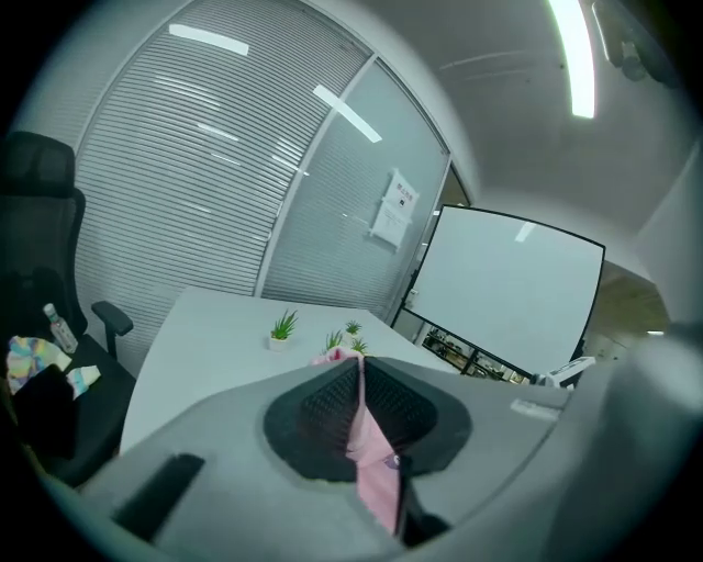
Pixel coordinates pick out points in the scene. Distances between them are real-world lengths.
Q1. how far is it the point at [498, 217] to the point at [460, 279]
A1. 50.3 cm.

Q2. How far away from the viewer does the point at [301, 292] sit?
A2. 90.1 cm.

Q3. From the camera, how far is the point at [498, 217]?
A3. 88.3 cm.

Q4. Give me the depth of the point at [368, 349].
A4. 63.1 cm.

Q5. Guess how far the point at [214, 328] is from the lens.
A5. 38.5 cm.

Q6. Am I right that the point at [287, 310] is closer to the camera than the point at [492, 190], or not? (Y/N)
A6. Y.

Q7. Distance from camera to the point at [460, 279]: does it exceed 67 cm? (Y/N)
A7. Y.

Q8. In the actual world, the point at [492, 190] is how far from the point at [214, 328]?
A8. 316.4 cm.

